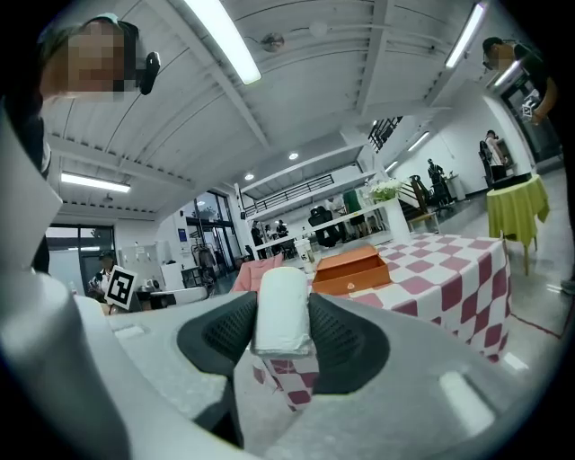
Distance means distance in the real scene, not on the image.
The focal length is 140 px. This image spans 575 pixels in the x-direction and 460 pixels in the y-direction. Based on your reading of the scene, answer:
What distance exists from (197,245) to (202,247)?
0.741 ft

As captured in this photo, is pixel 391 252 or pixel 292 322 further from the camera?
pixel 391 252

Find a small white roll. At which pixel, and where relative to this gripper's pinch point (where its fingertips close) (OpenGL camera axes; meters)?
(281, 311), offset (0.004, -0.004, 0.023)

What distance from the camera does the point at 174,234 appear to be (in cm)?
368.6

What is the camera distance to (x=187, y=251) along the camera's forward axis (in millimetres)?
3990

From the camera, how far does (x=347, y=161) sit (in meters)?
1.932

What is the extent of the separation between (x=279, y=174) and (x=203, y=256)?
4.376 meters

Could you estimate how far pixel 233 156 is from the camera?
2426mm

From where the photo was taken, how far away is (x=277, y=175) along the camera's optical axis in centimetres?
174.9

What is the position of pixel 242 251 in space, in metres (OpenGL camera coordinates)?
(-2.116, -1.154, -6.401)

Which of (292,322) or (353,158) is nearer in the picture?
(292,322)

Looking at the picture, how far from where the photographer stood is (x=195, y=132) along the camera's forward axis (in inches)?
60.93

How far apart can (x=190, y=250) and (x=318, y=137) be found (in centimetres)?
501.0

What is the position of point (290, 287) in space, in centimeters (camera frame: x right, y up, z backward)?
(0.4, -4.5, -9.6)

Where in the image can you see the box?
(352,271)

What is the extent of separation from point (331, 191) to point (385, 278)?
1.634 m

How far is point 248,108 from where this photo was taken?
1518mm

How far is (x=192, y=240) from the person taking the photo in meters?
4.424

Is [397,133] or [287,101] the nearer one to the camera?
[287,101]
